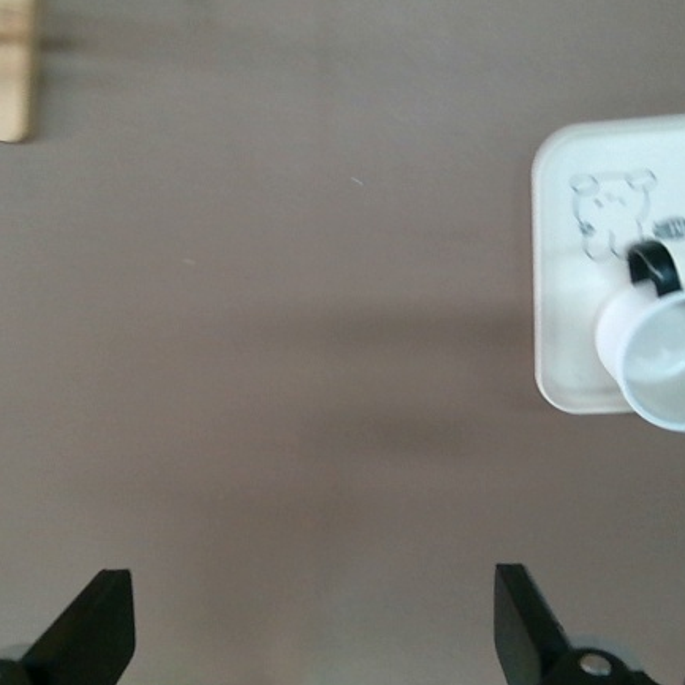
(1) to get to the cup at pixel [682, 361], which way does the gripper go and how far on each axis
1) left 0.268 m; down 0.024 m; forward 0.322 m 2) right 0.268 m; up 0.024 m; forward 0.322 m 3) left 0.268 m; up 0.024 m; forward 0.322 m 4) right 0.268 m; down 0.024 m; forward 0.322 m
Solution: 2
